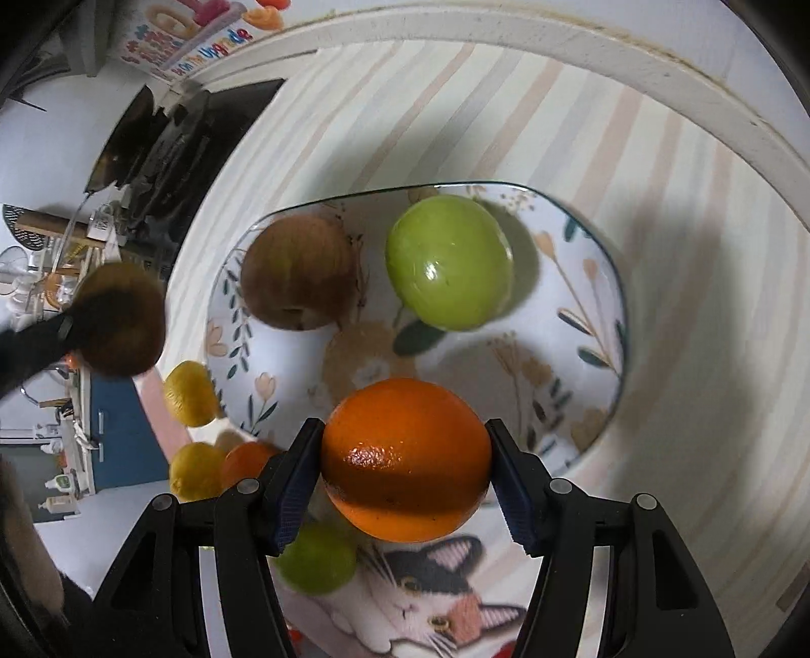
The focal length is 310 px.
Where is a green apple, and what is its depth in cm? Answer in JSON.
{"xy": [448, 263], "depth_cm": 11.5}
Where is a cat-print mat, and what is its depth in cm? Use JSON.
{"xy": [419, 602], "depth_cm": 16.2}
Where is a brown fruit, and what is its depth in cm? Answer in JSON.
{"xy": [298, 271], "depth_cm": 13.7}
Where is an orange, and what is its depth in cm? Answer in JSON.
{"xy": [405, 455], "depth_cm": 8.8}
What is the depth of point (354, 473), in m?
0.090
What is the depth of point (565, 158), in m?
0.148
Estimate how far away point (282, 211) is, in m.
0.198
